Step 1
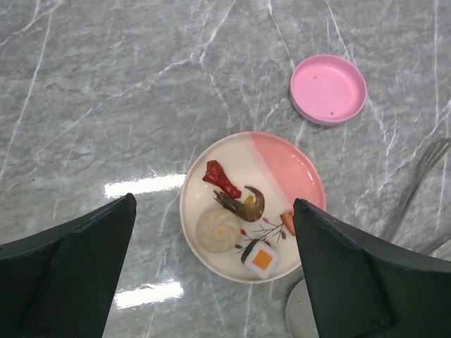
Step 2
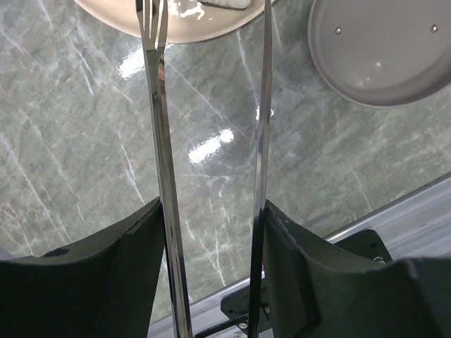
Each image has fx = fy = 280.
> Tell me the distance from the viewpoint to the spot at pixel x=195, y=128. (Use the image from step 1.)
0.399m
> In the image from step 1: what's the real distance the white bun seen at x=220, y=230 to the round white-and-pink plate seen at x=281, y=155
0.144m
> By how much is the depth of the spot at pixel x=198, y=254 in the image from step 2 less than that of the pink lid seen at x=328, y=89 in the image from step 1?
0.118m
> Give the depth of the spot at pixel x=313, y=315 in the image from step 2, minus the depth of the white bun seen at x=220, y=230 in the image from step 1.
-0.283m
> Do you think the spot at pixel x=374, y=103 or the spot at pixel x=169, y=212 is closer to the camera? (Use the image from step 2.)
The spot at pixel x=169, y=212
